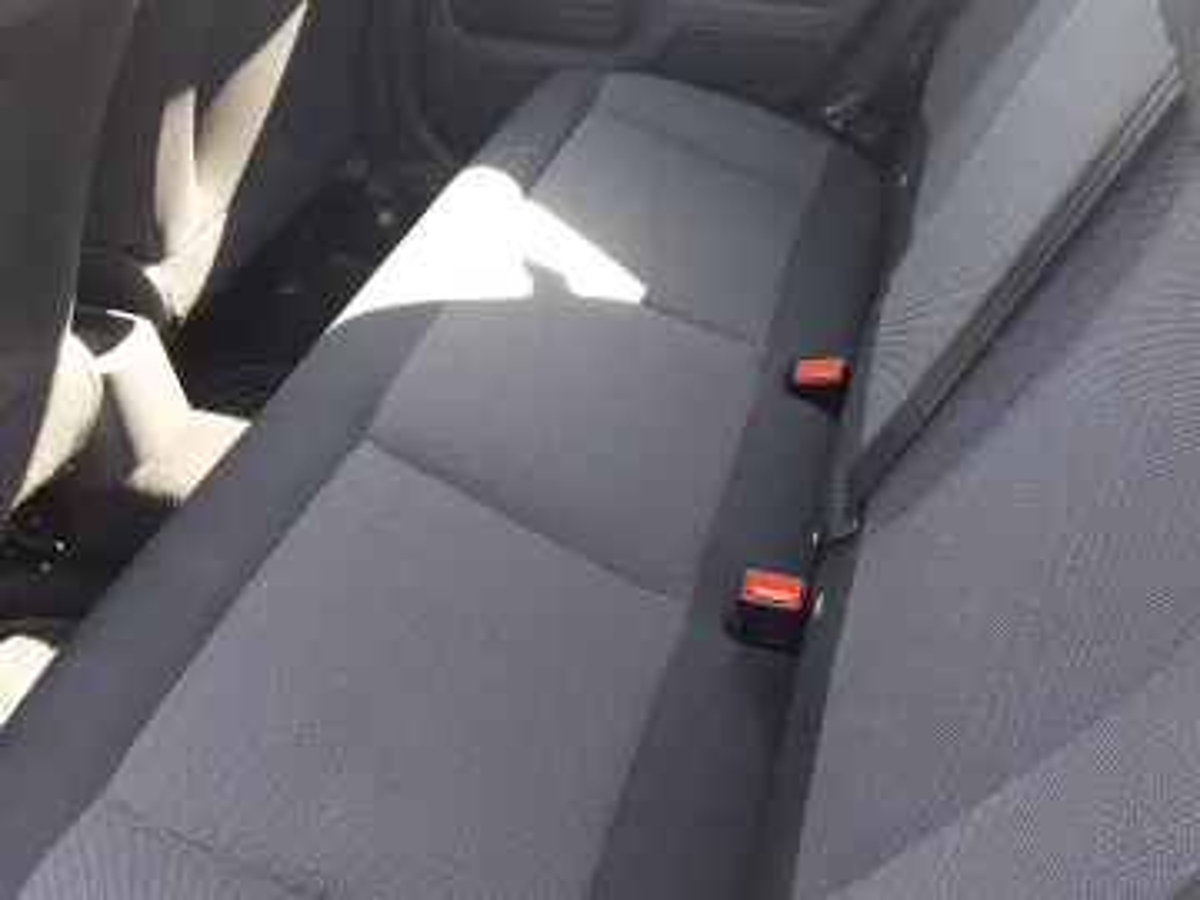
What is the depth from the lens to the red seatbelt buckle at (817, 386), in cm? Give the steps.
Edge pixels: (787, 383), (847, 383)
Real size across the line of sight ≈ 6.7 cm
Size in the image = 847 - 787 = 60 px
Focal length ≈ 900 px
Distance = focal length × real size / size in the image = 900 × 6.7 / 60 = 100.5 cm
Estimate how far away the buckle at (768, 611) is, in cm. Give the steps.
Edge pixels: (778, 572), (762, 647)
Real size across the line of sight ≈ 6.6 cm
Size in the image = √((778 - 762)² + (647 - 572)²) = 77 px
Distance = focal length × real size / size in the image = 900 × 6.6 / 77 = 77.1 cm
